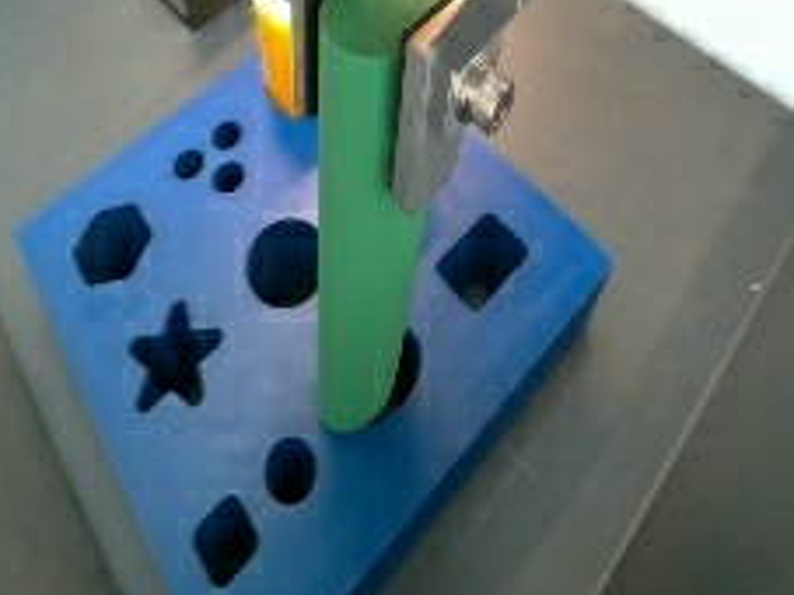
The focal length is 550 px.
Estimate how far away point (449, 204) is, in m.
0.295
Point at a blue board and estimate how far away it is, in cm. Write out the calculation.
Position in the image: (169, 288)
Edge pixels: (74, 187), (445, 491)
Apparent span = sqrt((445 - 74)**2 + (491 - 187)**2) = 480 px
True span ~ 23.9 cm
Distance = focal length * true span / apparent span = 550 * 23.9 / 480 = 27.4 cm
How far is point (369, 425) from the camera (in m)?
0.241
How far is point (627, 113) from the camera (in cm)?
38.6
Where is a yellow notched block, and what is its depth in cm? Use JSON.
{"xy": [271, 8], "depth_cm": 30.2}
